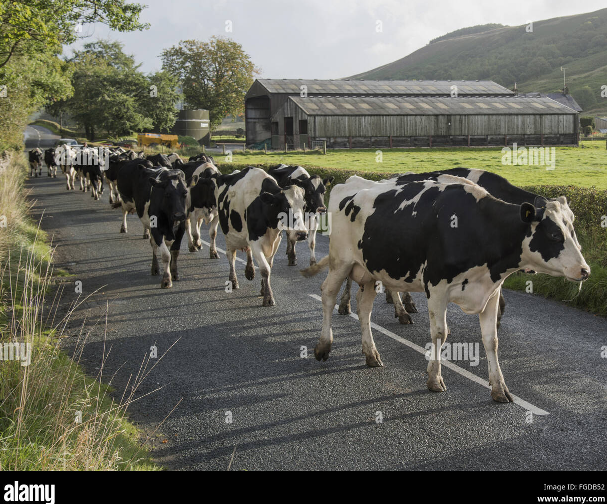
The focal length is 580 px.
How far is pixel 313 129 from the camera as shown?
53500mm

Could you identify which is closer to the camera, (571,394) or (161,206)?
(571,394)

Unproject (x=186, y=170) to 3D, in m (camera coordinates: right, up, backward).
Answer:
(-3.38, 2.36, -16.87)

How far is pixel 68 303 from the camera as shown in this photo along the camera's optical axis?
1011cm

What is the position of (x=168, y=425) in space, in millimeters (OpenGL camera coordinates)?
(-1316, -1686, -5713)

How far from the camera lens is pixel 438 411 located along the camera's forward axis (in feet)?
19.1

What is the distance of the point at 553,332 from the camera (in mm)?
8312

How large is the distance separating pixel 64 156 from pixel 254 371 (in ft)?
105

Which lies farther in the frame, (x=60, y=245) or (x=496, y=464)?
(x=60, y=245)

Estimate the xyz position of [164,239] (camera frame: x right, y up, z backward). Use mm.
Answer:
(-2864, 264, -12034)

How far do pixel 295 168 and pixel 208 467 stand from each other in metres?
10.4

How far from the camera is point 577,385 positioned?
642 centimetres

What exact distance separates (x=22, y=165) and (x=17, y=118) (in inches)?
177

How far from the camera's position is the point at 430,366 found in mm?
6387

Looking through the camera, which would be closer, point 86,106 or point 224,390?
point 224,390

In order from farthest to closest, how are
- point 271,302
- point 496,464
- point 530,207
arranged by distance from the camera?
point 271,302 → point 530,207 → point 496,464

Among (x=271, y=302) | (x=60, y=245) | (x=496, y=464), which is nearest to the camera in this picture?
(x=496, y=464)

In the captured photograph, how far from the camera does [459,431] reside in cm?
539

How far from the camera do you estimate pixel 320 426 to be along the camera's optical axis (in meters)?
5.59

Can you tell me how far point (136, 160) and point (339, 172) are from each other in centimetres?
700

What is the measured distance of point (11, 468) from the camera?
389 cm

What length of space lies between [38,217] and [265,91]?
159 ft

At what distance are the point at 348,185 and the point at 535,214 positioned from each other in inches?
109
